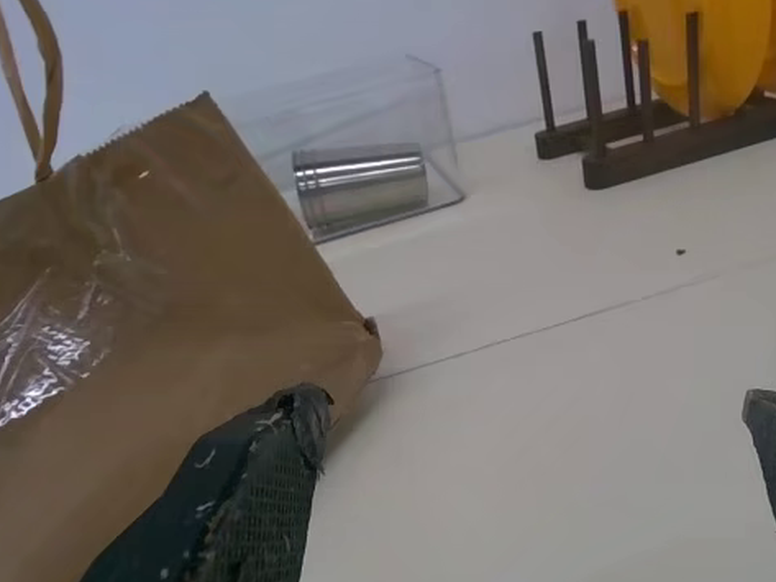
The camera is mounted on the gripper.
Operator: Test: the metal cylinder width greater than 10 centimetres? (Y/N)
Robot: N
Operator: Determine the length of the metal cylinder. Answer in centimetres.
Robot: 8.9 centimetres
